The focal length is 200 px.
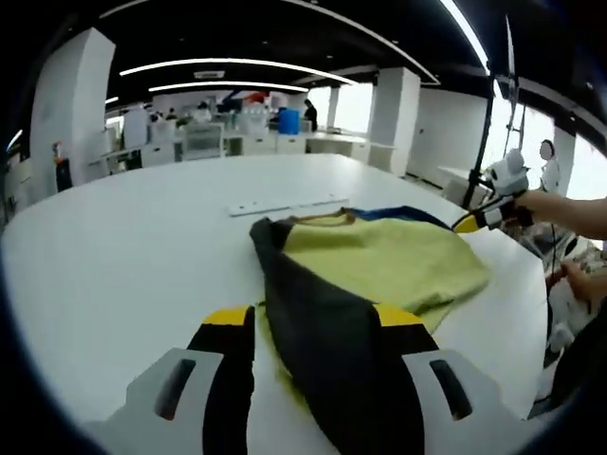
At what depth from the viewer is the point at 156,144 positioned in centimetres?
151.2

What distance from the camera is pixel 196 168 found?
2.246 feet

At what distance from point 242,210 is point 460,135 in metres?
4.927

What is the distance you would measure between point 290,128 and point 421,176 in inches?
141.34

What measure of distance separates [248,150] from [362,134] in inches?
150.85

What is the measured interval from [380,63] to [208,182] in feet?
15.283

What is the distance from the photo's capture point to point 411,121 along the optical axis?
361.6 centimetres

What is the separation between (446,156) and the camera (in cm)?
371.2

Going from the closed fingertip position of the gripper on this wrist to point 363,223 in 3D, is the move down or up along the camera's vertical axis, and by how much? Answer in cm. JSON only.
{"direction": "up", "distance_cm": 5.2}

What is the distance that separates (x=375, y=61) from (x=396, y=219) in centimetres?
468.2

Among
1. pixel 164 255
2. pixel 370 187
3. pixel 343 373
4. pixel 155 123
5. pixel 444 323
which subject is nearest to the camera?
pixel 343 373

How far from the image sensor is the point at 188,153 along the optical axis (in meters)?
1.703

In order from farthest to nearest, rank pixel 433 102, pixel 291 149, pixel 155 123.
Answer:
pixel 433 102 → pixel 291 149 → pixel 155 123

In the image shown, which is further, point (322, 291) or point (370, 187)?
point (370, 187)

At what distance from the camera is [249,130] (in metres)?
1.984

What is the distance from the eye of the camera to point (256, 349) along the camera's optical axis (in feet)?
0.507

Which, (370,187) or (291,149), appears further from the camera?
(291,149)

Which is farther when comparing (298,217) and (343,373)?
(298,217)

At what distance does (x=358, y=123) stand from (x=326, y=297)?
18.528 feet

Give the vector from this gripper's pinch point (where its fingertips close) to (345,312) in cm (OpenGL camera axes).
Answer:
(3.5, -3.4, -5.4)

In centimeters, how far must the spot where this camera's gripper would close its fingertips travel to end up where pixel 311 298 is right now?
7.0

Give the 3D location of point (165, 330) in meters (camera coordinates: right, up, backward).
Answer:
(-0.151, -0.110, -0.145)

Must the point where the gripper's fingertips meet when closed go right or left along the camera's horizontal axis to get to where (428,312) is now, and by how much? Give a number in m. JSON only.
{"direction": "right", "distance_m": 0.145}

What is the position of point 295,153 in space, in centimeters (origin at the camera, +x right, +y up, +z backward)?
(-20.1, 87.3, -237.7)

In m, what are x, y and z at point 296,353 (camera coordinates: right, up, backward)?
(-0.013, -0.108, -0.144)

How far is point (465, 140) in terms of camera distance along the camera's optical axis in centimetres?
321.8

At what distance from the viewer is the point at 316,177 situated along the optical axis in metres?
0.657
